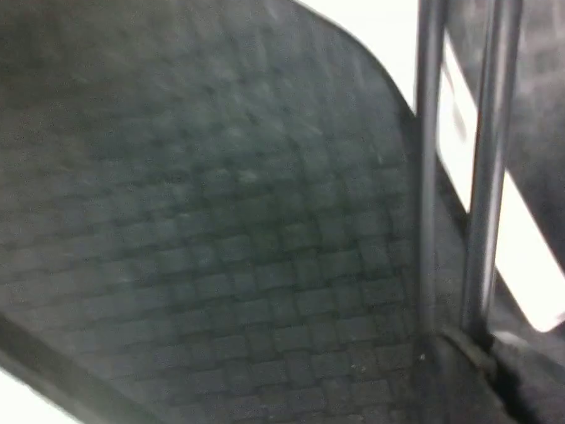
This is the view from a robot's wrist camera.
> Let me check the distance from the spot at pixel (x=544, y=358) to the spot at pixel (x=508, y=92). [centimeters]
7.6
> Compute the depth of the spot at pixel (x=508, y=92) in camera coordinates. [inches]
6.0
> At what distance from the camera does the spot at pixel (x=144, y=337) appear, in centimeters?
19.0
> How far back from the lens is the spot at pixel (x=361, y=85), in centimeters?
16.2
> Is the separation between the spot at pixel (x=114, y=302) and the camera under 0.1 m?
No
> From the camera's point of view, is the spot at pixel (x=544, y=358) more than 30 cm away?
No
